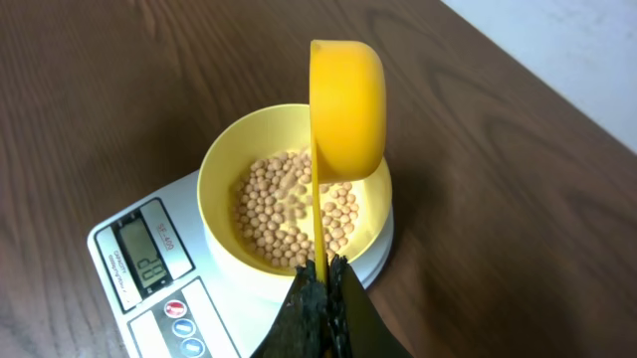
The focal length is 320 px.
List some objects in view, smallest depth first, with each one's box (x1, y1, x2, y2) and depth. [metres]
- white digital kitchen scale: [88, 171, 393, 358]; 0.224 m
- yellow bowl: [197, 104, 391, 283]; 0.235 m

